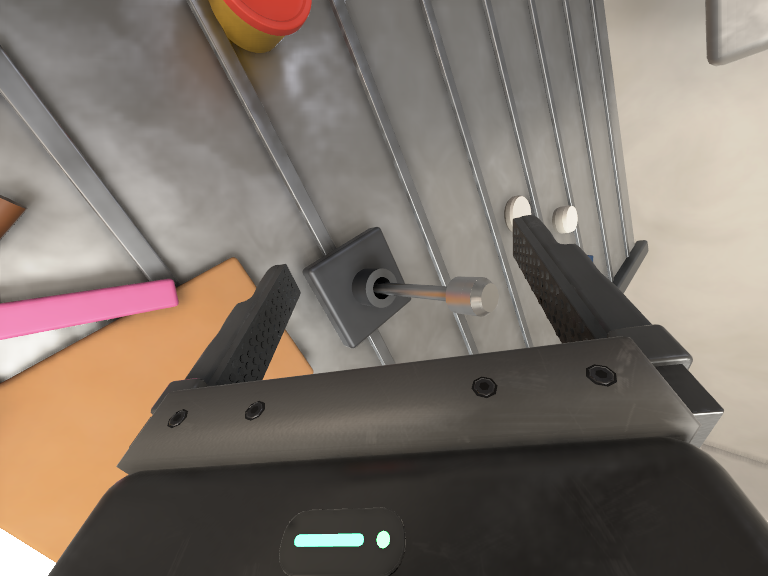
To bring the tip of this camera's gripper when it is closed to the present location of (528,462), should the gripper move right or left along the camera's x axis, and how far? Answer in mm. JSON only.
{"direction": "right", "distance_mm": 16}

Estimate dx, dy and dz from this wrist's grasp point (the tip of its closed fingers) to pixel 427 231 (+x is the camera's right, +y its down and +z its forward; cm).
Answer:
(5.3, -6.2, 26.4)

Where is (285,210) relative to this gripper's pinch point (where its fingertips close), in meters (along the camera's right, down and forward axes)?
(-0.105, -0.064, 0.156)

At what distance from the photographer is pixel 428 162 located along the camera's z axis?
1.388ft

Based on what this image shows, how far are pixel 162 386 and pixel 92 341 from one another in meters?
0.057

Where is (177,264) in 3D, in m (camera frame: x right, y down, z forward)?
(-0.174, -0.020, 0.258)

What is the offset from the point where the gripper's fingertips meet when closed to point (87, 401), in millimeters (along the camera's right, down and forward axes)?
(-219, 96, 67)

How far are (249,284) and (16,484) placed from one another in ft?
0.641

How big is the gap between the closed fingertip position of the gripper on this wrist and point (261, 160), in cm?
21.5

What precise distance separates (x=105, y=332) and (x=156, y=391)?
0.058 m

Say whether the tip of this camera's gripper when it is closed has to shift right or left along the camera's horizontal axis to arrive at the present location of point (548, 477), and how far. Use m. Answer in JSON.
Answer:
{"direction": "right", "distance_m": 0.018}

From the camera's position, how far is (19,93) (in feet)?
0.646

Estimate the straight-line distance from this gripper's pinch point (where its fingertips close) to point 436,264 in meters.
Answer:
0.288

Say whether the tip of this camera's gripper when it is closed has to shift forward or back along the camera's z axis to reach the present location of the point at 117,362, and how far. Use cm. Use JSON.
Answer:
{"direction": "forward", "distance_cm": 7.4}

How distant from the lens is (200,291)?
10.02 inches

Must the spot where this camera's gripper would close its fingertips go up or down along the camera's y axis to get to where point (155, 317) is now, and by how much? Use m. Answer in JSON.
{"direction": "down", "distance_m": 0.037}

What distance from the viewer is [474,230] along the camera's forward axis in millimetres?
490

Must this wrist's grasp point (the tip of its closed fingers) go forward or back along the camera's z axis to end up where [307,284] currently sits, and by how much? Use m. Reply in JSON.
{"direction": "forward", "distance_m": 0.174}

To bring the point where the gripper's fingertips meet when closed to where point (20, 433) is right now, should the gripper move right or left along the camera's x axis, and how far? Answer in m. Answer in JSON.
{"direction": "left", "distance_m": 0.246}

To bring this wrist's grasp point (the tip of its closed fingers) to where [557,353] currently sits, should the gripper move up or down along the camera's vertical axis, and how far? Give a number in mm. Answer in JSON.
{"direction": "down", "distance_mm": 28}
